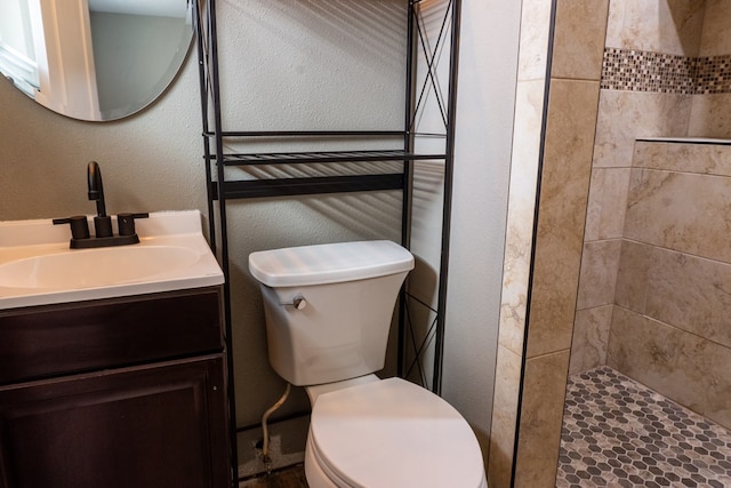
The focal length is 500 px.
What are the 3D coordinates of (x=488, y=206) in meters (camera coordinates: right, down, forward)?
(0.32, -0.10, 1.33)

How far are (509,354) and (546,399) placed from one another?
0.15m

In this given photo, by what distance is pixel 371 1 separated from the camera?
1550mm

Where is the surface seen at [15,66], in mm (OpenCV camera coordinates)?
(-865, -437, 1244)

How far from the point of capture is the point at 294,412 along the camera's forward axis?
173 centimetres

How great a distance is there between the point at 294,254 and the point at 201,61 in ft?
1.94

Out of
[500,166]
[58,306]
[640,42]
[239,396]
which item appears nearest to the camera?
[58,306]

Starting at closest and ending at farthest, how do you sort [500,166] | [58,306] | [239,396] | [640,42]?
[58,306] < [500,166] < [239,396] < [640,42]

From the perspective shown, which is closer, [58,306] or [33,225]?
[58,306]

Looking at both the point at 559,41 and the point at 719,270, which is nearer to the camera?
the point at 559,41

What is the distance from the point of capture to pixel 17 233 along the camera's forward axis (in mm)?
1302

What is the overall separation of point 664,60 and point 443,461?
1906 mm

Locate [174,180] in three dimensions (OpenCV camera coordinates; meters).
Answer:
(-0.54, -0.18, 1.43)

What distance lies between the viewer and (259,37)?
4.70 feet

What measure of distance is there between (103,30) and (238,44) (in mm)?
339

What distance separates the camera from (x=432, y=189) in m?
1.61

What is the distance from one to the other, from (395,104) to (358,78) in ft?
0.51

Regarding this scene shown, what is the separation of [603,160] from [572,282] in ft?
3.58

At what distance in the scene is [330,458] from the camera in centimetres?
112

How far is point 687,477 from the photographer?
5.50 ft

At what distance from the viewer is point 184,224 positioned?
145 cm

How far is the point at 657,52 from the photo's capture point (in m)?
2.08

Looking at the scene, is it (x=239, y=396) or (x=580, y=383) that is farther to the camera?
(x=580, y=383)
